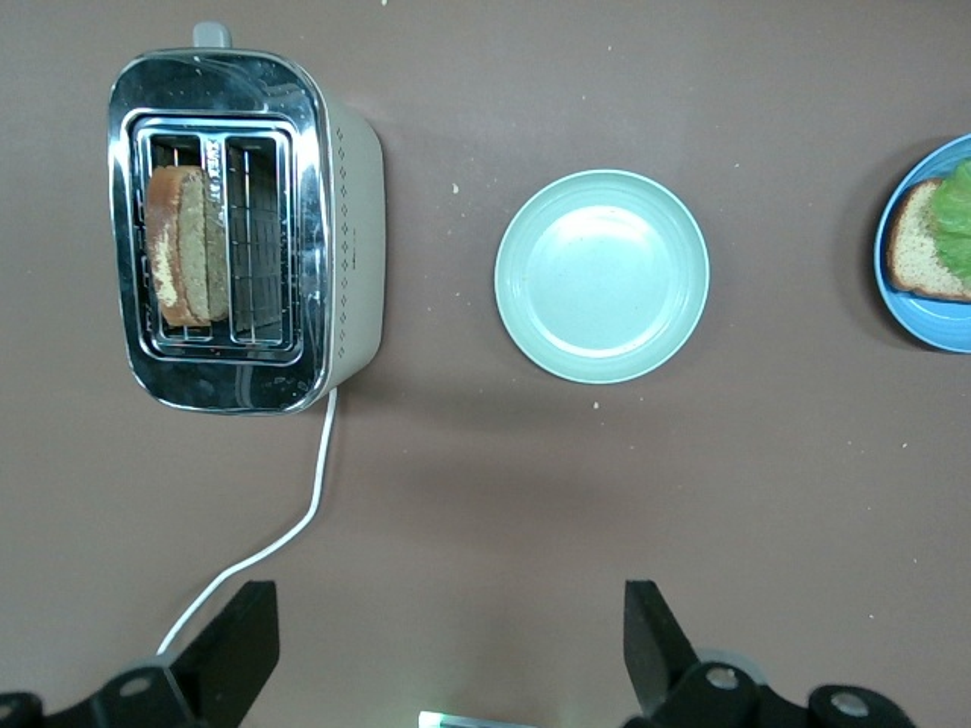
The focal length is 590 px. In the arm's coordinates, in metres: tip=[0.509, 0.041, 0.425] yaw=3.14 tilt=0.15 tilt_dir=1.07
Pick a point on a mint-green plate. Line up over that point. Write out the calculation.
Mint-green plate: pixel (601, 264)
Going straight down, the gripper lands at: (510, 338)
Offset right in the image ≈ 0.087 m
Offset up in the image ≈ 0.071 m
Image right, in the arm's axes = (cos(yaw), sin(yaw)) = (cos(3.14), sin(3.14)) = (-1.000, 0.002)
Image up, in the arm's axes = (-sin(yaw), cos(yaw)) = (-0.002, -1.000)
Move = offset right × image right + offset up × image up = 0.087 × (-1.000, 0.002) + 0.071 × (-0.002, -1.000) = (-0.087, -0.071) m
Goal = tip + move = (0.509, 0.041) + (-0.087, -0.071) = (0.422, -0.030) m
Length of the move = √((-0.087)² + (-0.071)²) = 0.112 m
Lined up to begin with (within 0.02 m)? 0.112 ≥ 0.02, so no
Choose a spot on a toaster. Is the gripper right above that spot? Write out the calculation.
Toaster: pixel (289, 158)
Going straight down, the gripper lands at: (510, 338)
Offset right in the image ≈ -0.139 m
Offset up in the image ≈ 0.152 m
Image right, in the arm's axes = (cos(yaw), sin(yaw)) = (cos(3.14), sin(3.14)) = (-1.000, 0.002)
Image up, in the arm's axes = (-sin(yaw), cos(yaw)) = (-0.002, -1.000)
Move = offset right × image right + offset up × image up = -0.139 × (-1.000, 0.002) + 0.152 × (-0.002, -1.000) = (0.139, -0.152) m
Goal = tip + move = (0.509, 0.041) + (0.139, -0.152) = (0.648, -0.111) m
Length of the move = √(0.139² + (-0.152)²) = 0.206 m
Lined up (within 0.02 m)? 0.206 ≥ 0.02, so no
